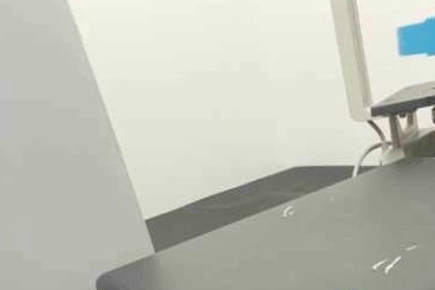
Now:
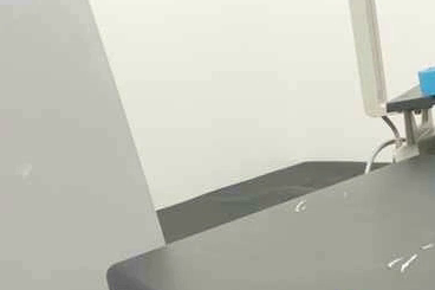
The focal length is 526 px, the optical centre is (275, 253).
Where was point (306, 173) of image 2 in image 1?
[295, 178]
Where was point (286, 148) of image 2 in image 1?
[275, 153]
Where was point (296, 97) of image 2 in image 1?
[283, 103]
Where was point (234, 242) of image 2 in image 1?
[223, 248]
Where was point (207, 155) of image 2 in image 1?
[196, 162]
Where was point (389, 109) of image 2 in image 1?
[374, 113]
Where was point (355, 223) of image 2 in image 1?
[341, 226]
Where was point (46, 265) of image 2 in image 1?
[35, 276]
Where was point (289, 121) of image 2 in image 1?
[276, 126]
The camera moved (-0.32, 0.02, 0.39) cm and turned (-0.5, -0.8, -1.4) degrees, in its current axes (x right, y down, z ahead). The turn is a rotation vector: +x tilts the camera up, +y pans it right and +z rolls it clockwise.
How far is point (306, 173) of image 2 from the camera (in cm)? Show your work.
Same point in image 1: (295, 178)
Lens distortion: small
Corrected for the turn = (295, 178) rotated by (0.5, 0.8, 1.4) degrees = (304, 174)
Parallax in x = 304 - 306 = -2 px, too small to triangulate
Depth by eye ≈ 118.0 cm
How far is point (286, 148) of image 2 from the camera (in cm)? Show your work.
Same point in image 1: (275, 153)
Lens distortion: small
Corrected for the turn = (275, 153) rotated by (0.5, 0.8, 1.4) degrees = (285, 148)
Parallax in x = 285 - 286 = -1 px, too small to triangulate
Depth by eye ≈ 128.9 cm
